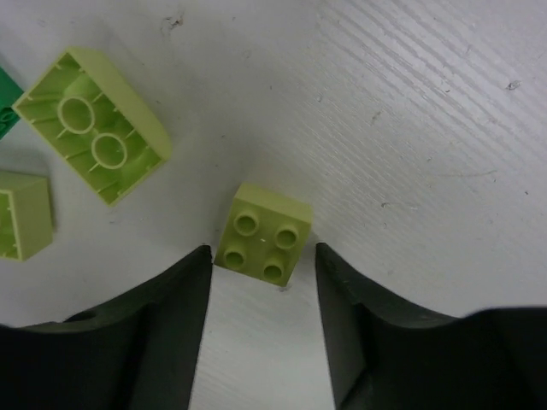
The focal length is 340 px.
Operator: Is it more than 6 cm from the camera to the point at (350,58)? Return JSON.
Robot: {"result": true}
